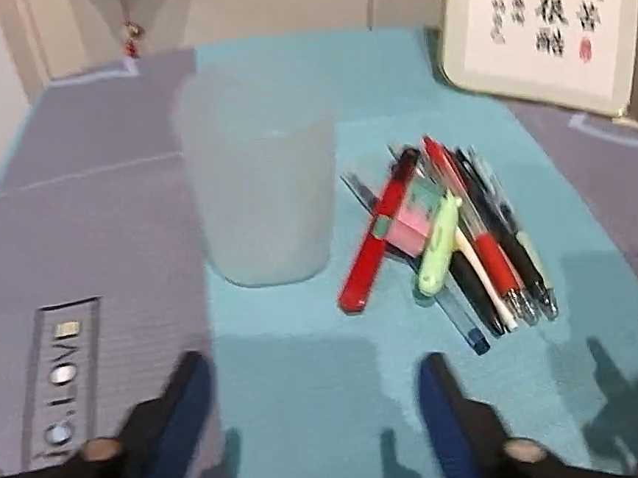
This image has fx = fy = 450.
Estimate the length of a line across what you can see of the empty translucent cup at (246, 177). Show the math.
Physical span ≈ 6.6 cm
Endpoints: (187, 177), (335, 177)
Apparent span = 335 - 187 = 148 px
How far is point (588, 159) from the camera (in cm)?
31.3
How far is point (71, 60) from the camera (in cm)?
59.5
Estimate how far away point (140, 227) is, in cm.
26.3
